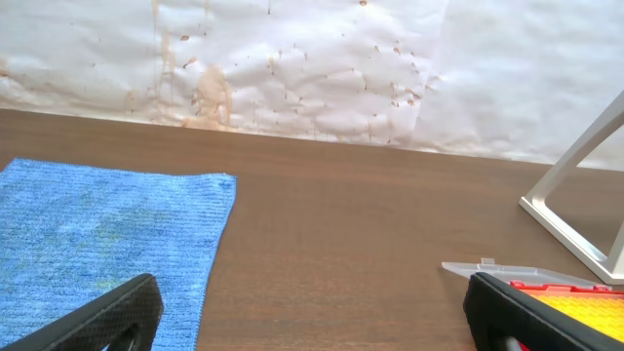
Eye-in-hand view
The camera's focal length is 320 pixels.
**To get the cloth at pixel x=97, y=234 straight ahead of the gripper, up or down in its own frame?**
down

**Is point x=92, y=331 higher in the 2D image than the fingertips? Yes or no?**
no

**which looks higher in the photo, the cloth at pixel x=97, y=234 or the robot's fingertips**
the cloth at pixel x=97, y=234

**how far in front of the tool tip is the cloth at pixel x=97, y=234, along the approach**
approximately 18.1 centimetres

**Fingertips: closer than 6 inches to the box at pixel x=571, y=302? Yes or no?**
no

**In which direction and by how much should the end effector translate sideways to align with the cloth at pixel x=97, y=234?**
left 23.0 centimetres

